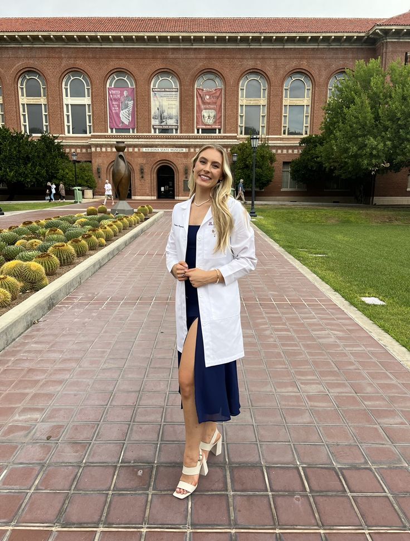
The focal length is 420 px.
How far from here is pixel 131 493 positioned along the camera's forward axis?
2.48 meters

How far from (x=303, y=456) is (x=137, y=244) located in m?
10.4

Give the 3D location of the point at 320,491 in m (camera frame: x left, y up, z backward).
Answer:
(-0.69, -1.33, -2.50)

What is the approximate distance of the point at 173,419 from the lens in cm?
328

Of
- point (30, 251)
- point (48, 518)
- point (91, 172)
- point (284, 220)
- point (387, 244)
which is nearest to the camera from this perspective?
point (48, 518)

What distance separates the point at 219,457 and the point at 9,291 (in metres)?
4.61

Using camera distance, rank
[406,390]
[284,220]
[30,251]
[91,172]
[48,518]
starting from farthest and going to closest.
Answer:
1. [91,172]
2. [284,220]
3. [30,251]
4. [406,390]
5. [48,518]

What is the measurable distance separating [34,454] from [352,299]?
5.24m

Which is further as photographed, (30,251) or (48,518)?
(30,251)

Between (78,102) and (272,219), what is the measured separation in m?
25.7

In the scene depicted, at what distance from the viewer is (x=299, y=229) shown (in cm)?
1800

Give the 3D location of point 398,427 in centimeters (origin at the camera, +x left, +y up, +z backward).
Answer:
(-146, -119, -316)

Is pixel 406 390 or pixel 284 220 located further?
pixel 284 220

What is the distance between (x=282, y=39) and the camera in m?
36.5

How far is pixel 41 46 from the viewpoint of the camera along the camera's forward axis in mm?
36906

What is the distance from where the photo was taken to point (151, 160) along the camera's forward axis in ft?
127

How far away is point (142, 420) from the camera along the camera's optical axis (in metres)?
3.26

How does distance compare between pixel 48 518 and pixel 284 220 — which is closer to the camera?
pixel 48 518

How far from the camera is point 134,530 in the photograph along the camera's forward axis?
2.21m

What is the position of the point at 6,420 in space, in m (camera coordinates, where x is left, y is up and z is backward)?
(1.54, -1.16, -3.24)

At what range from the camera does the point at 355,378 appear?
3.94m

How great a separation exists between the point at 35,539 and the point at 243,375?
89.7 inches

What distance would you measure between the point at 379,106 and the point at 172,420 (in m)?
24.8
